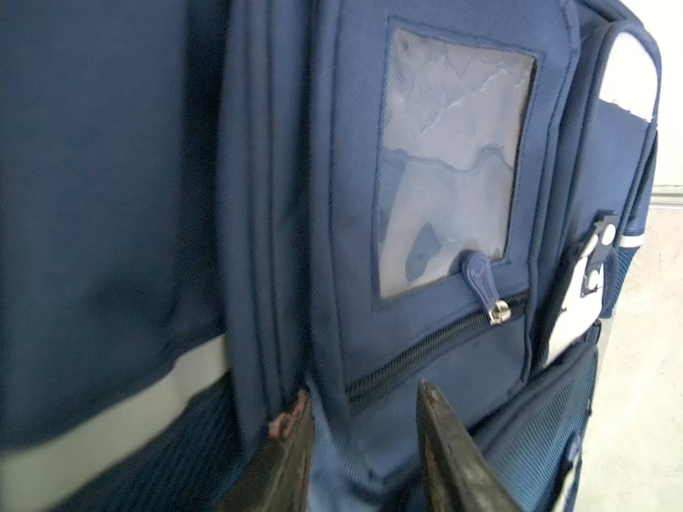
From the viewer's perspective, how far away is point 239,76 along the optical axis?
0.07 m

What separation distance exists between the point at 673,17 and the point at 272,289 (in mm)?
506

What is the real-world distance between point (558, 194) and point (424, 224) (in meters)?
0.10

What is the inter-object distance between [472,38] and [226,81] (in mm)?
86

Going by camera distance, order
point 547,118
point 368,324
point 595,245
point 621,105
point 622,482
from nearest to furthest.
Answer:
point 368,324, point 547,118, point 621,105, point 595,245, point 622,482

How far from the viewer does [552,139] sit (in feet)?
0.44

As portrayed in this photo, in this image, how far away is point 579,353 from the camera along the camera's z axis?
0.657 ft

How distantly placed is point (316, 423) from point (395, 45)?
0.11 meters

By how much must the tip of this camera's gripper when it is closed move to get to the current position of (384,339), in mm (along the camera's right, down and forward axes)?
(9, -19, 9)

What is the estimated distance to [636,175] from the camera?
188mm

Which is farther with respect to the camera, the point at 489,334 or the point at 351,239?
the point at 489,334

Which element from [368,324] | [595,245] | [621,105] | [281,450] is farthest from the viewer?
[595,245]

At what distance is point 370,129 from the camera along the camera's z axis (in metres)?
0.08

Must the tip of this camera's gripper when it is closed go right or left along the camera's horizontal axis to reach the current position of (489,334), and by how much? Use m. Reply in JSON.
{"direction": "right", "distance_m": 0.067}

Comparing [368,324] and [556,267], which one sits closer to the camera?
[368,324]

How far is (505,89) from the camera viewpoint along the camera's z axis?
0.11 m

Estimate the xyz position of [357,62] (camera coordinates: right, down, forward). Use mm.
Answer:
(5, -48, 74)

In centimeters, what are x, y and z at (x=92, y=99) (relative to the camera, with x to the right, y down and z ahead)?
(-4.3, -2.5, 5.2)

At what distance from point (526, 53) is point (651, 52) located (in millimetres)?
123

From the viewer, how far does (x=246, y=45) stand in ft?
0.21

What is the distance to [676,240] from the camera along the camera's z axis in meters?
0.54

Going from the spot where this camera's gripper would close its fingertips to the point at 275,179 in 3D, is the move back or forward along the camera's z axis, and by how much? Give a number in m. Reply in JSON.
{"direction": "back", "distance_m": 0.020}

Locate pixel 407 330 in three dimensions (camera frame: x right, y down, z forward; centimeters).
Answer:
(2.6, 2.7, 11.1)

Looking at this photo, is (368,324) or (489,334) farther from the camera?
(489,334)

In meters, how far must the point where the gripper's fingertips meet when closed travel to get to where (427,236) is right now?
0.06

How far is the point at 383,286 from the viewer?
0.10 meters

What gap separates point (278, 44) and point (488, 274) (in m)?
0.12
